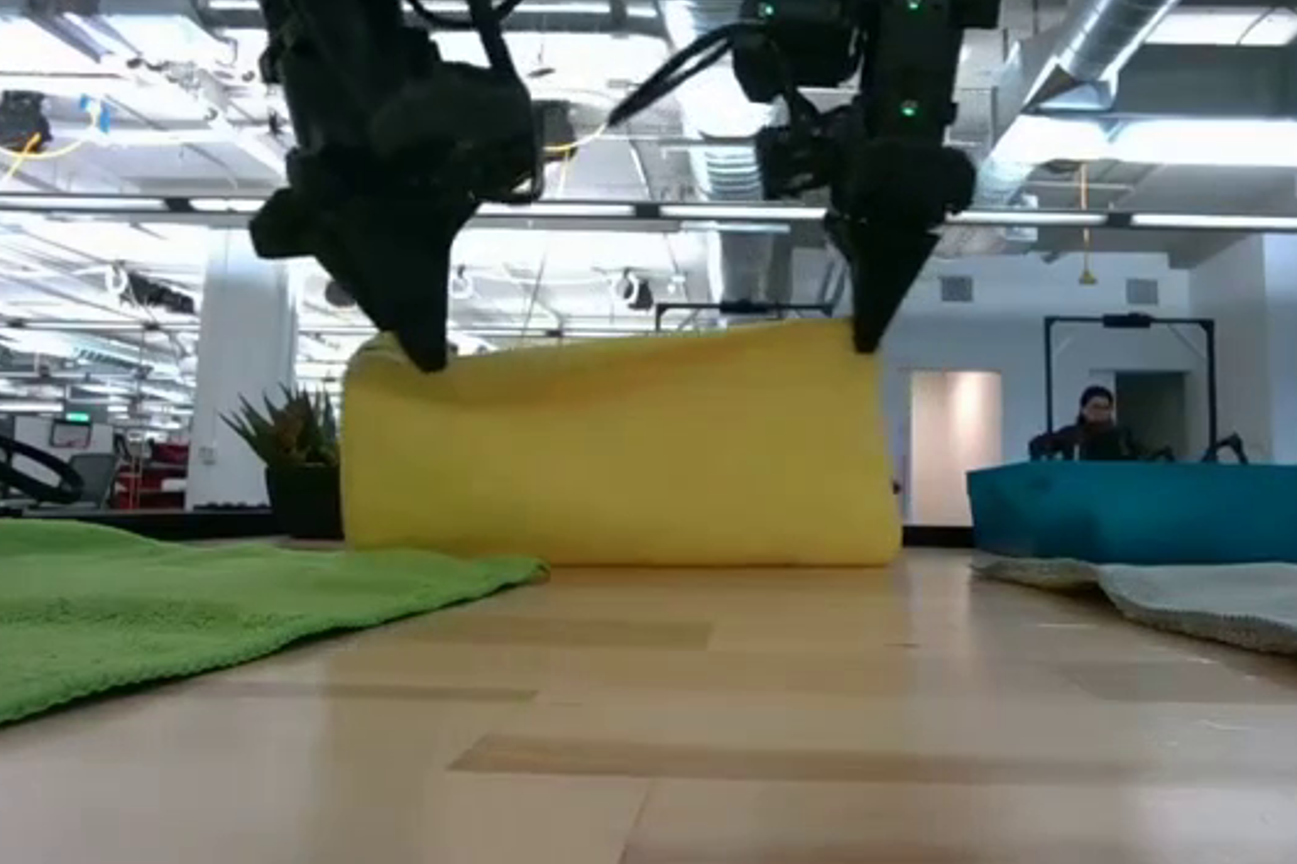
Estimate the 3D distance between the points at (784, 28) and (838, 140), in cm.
7.9
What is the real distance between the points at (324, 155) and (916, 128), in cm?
30.3
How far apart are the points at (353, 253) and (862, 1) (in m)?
0.322
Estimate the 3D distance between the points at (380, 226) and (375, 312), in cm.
3.9
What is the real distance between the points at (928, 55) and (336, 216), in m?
0.322
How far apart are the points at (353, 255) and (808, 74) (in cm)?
28.6
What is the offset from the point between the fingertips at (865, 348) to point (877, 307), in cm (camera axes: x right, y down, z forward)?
0.5, -2.4, -1.3
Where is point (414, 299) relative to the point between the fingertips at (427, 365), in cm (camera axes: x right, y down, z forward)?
0.0, -2.8, -1.4
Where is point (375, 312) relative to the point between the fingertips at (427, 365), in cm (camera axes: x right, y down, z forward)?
-1.8, -2.3, -1.2
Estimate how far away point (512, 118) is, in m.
0.302
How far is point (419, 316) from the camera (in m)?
0.354
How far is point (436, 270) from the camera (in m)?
0.356
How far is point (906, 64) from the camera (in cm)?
45.0
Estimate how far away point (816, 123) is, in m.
0.438
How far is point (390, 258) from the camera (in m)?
0.342
